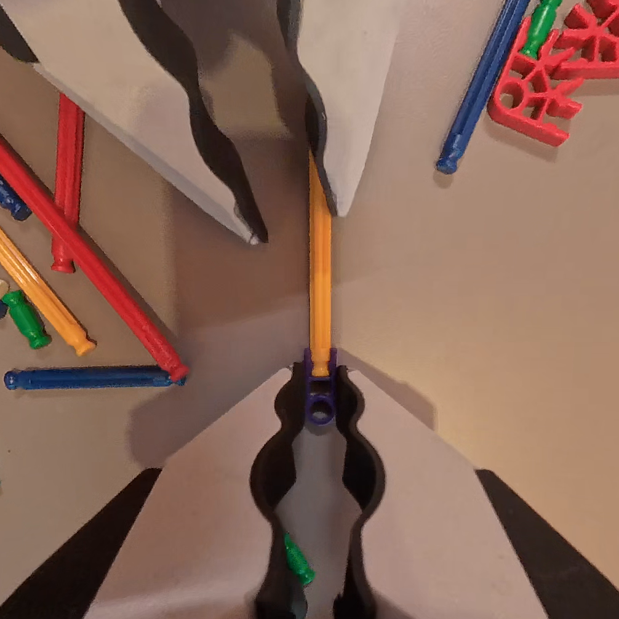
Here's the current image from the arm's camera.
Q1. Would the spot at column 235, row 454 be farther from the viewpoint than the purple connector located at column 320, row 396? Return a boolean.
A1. false

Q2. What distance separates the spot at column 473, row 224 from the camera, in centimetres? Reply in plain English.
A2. The spot at column 473, row 224 sits about 15.5 cm away.

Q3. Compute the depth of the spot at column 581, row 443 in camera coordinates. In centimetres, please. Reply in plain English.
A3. Depth: 14.8 cm.

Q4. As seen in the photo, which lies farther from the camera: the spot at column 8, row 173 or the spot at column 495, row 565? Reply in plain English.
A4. Looks like the spot at column 8, row 173.

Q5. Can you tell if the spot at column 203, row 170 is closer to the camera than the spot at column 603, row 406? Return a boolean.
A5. true

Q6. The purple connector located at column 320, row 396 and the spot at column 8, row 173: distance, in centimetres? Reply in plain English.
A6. approx 10.7 cm

